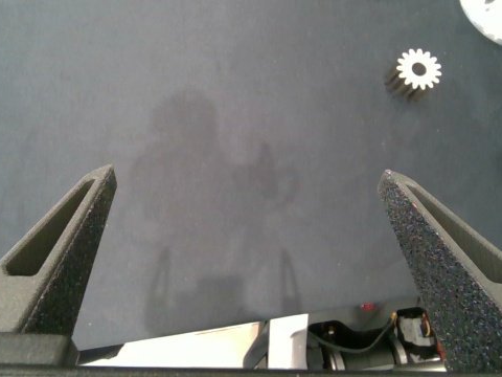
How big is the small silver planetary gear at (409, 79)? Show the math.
Actual size ~ 4.4 cm
Edges: (399, 93), (430, 56)
Size in pixels = sqrt((430 - 399)**2 + (93 - 56)**2) = 48 px
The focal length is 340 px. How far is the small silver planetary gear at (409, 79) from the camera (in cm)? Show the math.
Distance from the camera = focal length * actual size / size in pixels = 340 * 4.4 / 48 = 31.2 cm
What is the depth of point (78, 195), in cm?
10.4
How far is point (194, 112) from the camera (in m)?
0.33
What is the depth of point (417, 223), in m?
0.10
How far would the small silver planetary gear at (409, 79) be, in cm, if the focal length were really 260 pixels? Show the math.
Distance from the camera = focal length * actual size / size in pixels = 260 * 4.4 / 48 = 23.8 cm
